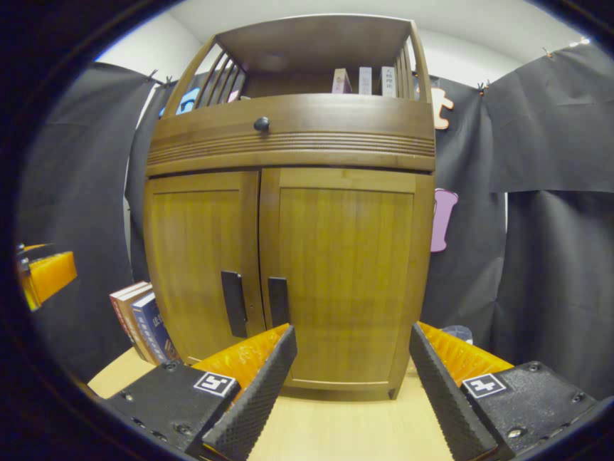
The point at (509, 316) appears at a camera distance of 62.3 centimetres.
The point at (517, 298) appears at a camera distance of 59.7 centimetres.
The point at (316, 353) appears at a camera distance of 38.7 centimetres.
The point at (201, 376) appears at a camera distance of 7.3 centimetres.
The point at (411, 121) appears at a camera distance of 31.0 centimetres.
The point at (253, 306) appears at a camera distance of 38.7 centimetres.
